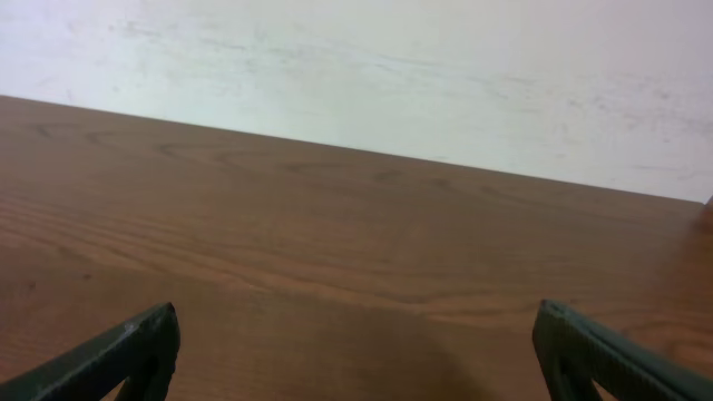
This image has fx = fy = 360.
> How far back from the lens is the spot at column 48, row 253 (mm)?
328
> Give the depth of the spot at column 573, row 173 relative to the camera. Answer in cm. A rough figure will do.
60
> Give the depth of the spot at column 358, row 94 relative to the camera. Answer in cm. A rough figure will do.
57
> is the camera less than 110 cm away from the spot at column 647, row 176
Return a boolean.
true
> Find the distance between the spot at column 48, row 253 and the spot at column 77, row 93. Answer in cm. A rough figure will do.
43
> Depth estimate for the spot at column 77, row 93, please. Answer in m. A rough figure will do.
0.62
